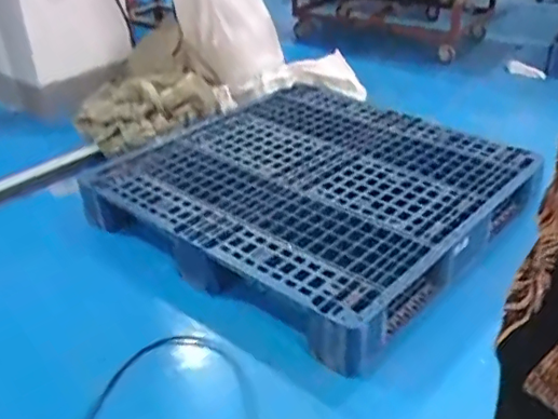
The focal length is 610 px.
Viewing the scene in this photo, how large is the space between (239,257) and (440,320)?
0.546 meters

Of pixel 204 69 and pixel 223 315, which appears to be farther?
pixel 204 69

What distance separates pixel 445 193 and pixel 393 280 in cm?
45.1

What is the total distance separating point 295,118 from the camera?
2270mm

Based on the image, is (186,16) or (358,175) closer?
(358,175)

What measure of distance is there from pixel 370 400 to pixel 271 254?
0.427 meters

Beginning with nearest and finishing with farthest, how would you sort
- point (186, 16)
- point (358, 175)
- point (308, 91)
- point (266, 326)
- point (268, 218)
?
point (266, 326) → point (268, 218) → point (358, 175) → point (308, 91) → point (186, 16)

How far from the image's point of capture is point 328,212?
1.735 m

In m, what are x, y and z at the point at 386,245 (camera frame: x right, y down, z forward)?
(0.279, 0.093, 1.577)

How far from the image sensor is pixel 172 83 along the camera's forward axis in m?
2.407

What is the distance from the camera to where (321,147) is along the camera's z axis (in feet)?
6.799

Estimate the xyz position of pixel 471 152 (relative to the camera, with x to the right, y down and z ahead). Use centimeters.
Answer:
(64.2, -18.9, 203.1)

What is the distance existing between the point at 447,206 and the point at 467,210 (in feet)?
0.187

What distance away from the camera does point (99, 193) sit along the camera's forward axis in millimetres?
1802

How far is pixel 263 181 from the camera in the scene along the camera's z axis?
73.78 inches

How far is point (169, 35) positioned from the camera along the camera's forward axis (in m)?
2.603

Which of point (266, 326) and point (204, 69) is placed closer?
point (266, 326)

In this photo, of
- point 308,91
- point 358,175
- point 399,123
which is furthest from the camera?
point 308,91

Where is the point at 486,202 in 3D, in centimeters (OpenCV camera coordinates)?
(59.3, -2.0, 173.8)

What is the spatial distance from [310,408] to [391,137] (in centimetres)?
106.1

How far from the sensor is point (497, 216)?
185.1 centimetres

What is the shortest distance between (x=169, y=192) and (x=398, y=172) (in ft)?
2.301

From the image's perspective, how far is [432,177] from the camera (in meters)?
1.878
